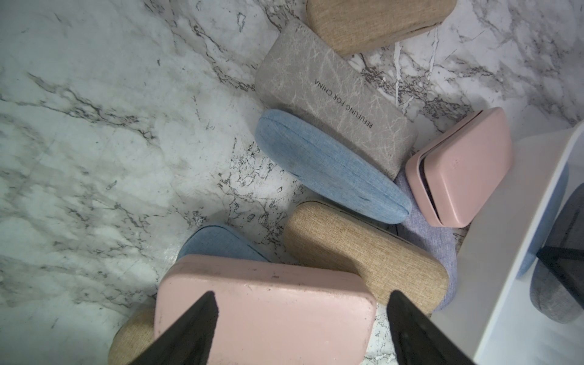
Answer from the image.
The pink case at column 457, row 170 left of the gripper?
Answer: Nope
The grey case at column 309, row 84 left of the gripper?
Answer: Nope
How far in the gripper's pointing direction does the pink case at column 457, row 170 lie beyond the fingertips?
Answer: 10.1 centimeters
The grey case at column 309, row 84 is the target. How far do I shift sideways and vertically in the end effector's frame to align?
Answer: 1.0 centimeters to the right, 8.1 centimeters up
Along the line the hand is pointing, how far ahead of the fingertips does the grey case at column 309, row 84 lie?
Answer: 13.5 centimeters
